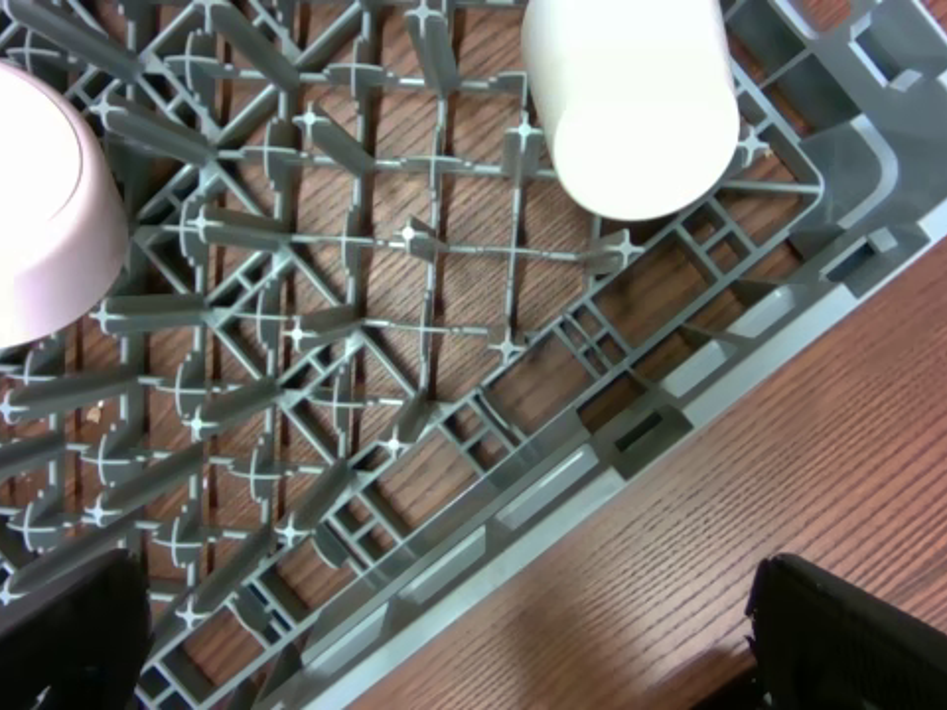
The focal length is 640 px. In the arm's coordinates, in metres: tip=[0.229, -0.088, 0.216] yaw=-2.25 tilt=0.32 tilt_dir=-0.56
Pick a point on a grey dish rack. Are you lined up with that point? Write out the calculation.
Grey dish rack: at (871, 107)
Where the gripper would land: (471, 373)
Error right in the image ≈ 0.145 m
Error up in the image ≈ 0.109 m
Image right, in the arm's axes = (cos(yaw), sin(yaw)) = (cos(-2.25), sin(-2.25)) = (-0.628, -0.778)
Image up, in the arm's axes = (-sin(yaw), cos(yaw)) = (0.778, -0.628)
Move = error right × image right + error up × image up = 0.145 × (-0.628, -0.778) + 0.109 × (0.778, -0.628) = (-0.006, -0.181) m
Target = tip + move = (0.229, -0.088) + (-0.006, -0.181) = (0.223, -0.269) m
Distance to move = √((-0.006)² + (-0.181)²) = 0.181 m
Lined up (within 0.02 m)? 0.181 ≥ 0.02, so no
